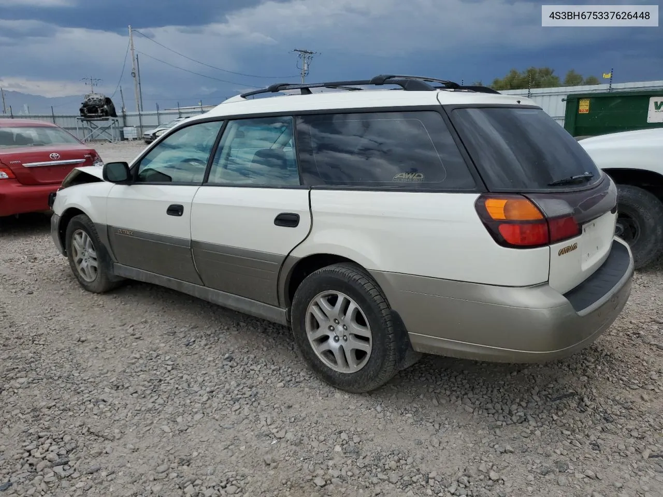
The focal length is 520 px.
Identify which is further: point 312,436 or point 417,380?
point 417,380

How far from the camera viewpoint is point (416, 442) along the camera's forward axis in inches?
107

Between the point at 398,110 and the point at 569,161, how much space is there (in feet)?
3.39

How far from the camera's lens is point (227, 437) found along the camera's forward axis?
9.11 feet

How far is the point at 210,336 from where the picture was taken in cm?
399

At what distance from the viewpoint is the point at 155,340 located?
3959mm

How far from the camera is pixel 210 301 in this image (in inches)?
150

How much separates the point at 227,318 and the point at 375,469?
7.08 feet

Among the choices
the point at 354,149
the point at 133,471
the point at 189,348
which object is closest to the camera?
the point at 133,471

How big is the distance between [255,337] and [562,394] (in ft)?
7.05

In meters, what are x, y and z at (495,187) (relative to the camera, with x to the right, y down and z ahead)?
(0.78, -0.29, 2.49)

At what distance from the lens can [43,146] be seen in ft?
25.5

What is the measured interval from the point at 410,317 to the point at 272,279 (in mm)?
999

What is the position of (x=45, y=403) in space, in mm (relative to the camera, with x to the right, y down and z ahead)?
(-1706, 925, 3105)

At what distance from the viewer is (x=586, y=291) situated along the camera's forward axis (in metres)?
2.73

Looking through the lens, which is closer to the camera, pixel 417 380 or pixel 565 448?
pixel 565 448

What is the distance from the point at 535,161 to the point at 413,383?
1.51 metres

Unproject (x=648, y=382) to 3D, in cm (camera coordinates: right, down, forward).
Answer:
(194, 82, 319)

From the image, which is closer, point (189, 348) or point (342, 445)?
point (342, 445)

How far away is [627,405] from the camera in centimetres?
297

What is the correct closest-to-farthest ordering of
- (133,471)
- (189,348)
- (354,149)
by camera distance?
(133,471) → (354,149) → (189,348)

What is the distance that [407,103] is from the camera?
283cm

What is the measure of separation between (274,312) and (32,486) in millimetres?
1568
